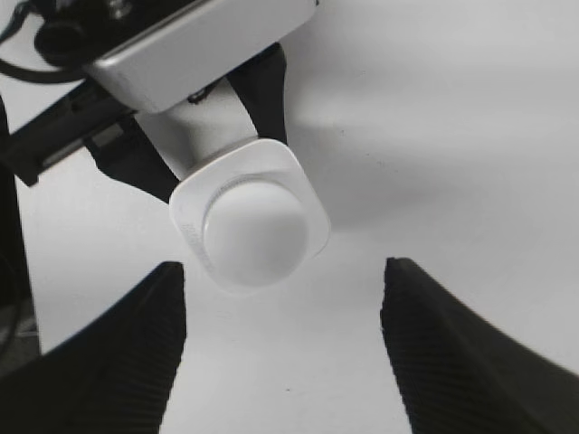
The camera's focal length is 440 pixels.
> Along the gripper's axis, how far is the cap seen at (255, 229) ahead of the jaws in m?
That'd be 0.040m.
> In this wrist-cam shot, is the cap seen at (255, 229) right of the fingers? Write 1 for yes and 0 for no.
0
